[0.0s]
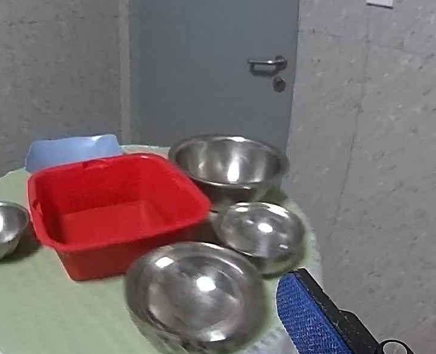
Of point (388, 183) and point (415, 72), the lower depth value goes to point (415, 72).
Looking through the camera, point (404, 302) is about 101.5 centimetres away.
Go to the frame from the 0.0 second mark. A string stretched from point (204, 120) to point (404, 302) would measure 110.8 centimetres.
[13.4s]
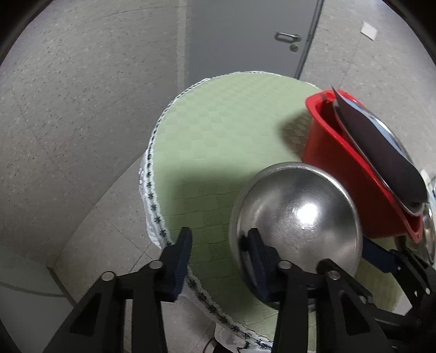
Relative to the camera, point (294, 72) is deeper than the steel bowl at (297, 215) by 62.0 centimetres.
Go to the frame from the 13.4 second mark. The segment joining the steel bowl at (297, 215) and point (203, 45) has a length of 125.1 centimetres.
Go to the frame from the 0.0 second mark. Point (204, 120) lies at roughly 166.6 centimetres from the camera.
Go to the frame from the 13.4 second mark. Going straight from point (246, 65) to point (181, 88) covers 47.7 centimetres.
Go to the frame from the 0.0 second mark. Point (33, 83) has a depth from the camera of 153.2 centimetres.
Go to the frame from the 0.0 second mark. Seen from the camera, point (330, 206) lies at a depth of 119.5 centimetres.
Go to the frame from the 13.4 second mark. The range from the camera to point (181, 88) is 106.6 centimetres.
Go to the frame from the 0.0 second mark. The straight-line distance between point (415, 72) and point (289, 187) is 59.4 centimetres.
